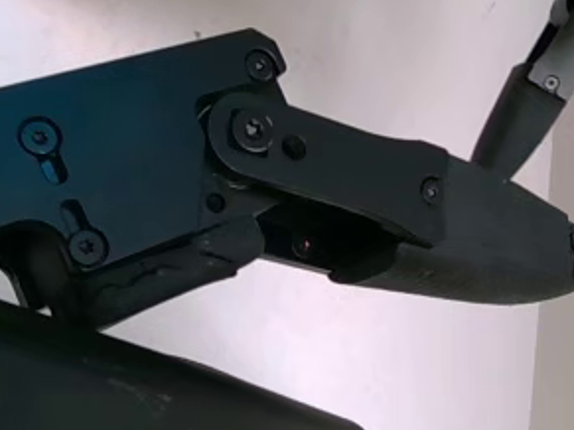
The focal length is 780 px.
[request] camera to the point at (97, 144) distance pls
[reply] The distance between the camera and the point at (97, 144) comes out to 3.3 inches.
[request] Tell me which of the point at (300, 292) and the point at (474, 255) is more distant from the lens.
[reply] Ranking the point at (300, 292) and the point at (474, 255) by depth, the farther comes out as the point at (300, 292).
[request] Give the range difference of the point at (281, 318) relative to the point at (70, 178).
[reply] Along the optical axis, the point at (281, 318) is offset behind the point at (70, 178) by 9.5 inches.
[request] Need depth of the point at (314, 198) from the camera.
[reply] From where the picture was taken, the point at (314, 198) is about 3.7 inches away.
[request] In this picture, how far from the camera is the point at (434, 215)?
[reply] The distance from the camera to the point at (434, 215) is 4.0 inches.
